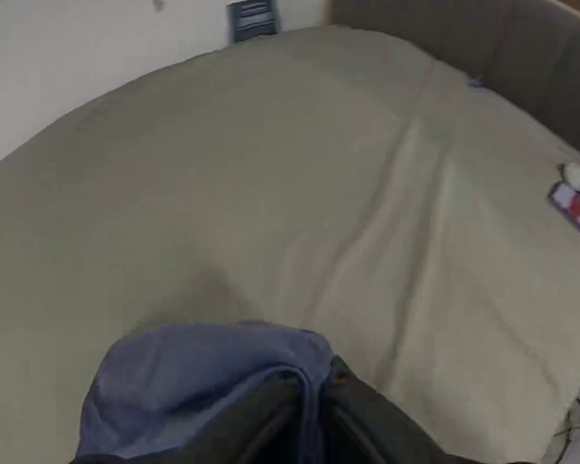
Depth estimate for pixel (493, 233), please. ~0.388 m.
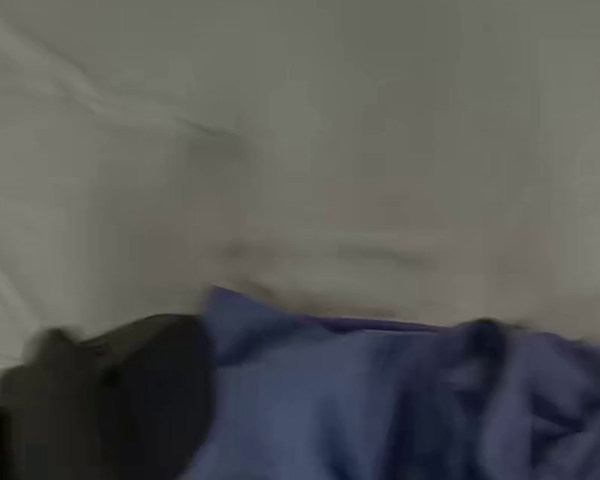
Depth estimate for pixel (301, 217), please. ~0.295 m.
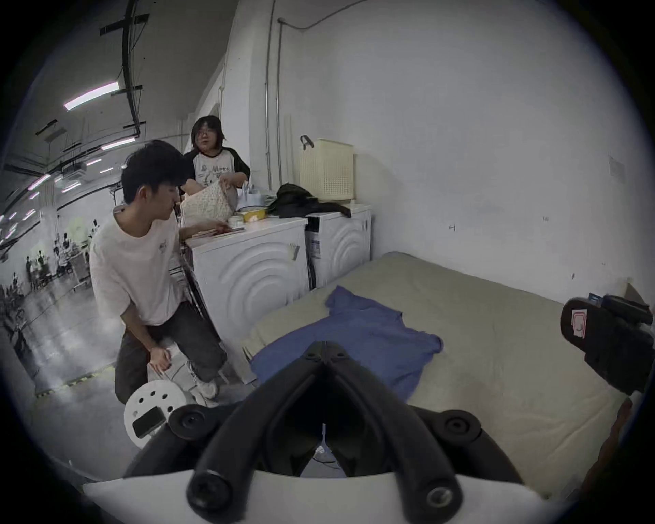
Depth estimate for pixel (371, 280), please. ~1.028 m.
